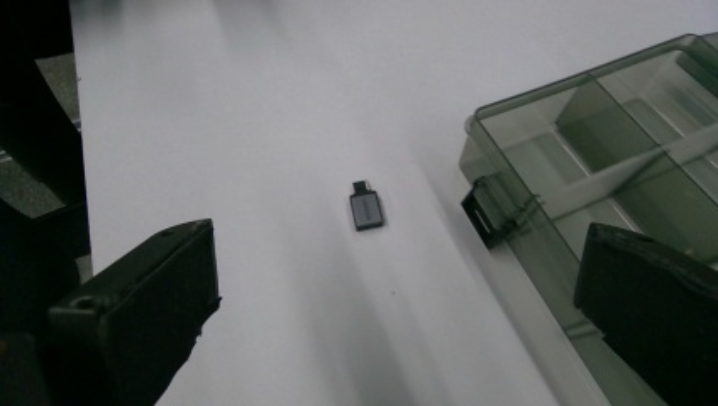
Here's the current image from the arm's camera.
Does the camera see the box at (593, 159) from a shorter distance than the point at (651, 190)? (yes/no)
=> no
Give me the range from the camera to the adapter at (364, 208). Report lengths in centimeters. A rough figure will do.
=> It's roughly 18 cm from the lens.
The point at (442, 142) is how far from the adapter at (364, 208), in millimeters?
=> Somewhere around 63 mm.
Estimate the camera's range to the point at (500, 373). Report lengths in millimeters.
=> 154 mm or so.
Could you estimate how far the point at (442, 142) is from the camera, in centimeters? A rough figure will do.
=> Approximately 21 cm.
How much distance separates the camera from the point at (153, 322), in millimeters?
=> It's about 65 mm away.
